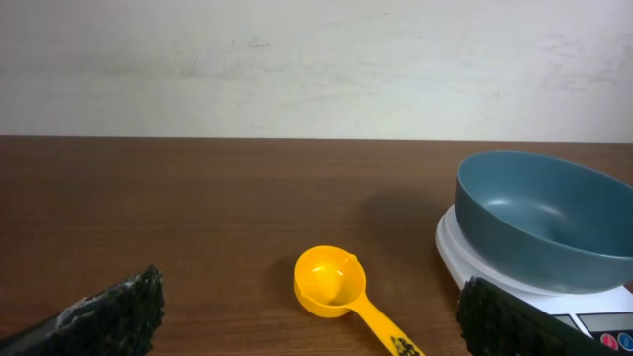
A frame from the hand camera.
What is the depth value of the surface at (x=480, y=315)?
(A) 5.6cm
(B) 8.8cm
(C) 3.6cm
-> B
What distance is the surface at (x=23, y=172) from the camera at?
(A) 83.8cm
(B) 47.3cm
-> B
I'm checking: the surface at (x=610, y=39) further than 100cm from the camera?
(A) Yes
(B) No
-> B
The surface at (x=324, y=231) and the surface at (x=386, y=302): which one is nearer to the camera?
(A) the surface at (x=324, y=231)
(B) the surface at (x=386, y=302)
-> B
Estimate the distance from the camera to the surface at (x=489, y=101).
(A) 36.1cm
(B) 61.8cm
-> B
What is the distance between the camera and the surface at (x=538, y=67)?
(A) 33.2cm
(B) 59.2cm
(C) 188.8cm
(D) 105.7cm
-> B
